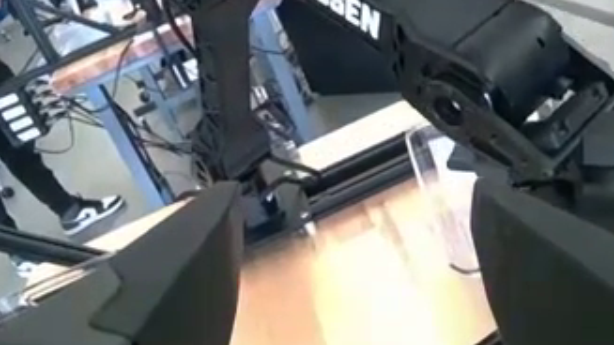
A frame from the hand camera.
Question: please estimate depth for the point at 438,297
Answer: The point at 438,297 sits about 56.8 centimetres away.

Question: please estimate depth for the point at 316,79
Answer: The point at 316,79 sits about 294.5 centimetres away.

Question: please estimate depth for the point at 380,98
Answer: The point at 380,98 sits about 278.8 centimetres away.

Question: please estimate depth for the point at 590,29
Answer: The point at 590,29 sits about 265.9 centimetres away.

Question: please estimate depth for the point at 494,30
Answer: The point at 494,30 sits about 29.6 centimetres away.

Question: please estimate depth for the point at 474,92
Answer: The point at 474,92 sits about 29.3 centimetres away.

